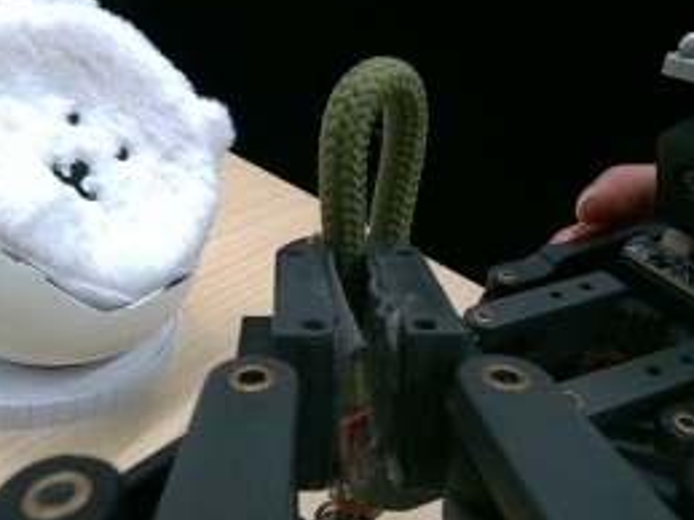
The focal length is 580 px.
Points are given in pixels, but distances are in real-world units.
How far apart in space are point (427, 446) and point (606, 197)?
0.421 ft

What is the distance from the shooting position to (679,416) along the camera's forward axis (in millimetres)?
124

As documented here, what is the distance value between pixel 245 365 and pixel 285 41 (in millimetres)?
1190

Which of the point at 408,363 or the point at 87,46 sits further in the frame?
the point at 87,46

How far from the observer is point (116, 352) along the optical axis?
0.853 feet

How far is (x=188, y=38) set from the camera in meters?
1.26

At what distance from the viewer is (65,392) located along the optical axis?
259 mm

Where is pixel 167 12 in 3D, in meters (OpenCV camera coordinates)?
(-0.408, -0.564, 1.269)

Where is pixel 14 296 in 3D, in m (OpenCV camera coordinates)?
(-0.128, 0.014, 0.213)

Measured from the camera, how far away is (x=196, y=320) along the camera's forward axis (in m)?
0.36

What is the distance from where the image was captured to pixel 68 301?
221 millimetres

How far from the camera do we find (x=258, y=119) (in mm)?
1246

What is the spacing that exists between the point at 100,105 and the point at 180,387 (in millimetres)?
150

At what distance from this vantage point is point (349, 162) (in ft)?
0.32

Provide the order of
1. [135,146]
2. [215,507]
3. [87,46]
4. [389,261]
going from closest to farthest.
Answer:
[215,507]
[389,261]
[87,46]
[135,146]

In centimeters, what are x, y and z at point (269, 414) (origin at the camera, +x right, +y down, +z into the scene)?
(-0.9, 1.7, 6.4)

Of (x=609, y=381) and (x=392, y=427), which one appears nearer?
(x=392, y=427)

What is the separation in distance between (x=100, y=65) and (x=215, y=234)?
21.7 cm

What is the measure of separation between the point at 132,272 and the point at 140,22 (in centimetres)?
125.1

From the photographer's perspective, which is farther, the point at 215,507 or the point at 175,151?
the point at 175,151

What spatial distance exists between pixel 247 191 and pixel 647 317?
423mm

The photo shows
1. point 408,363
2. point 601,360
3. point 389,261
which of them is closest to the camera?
point 408,363

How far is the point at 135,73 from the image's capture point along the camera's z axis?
258mm
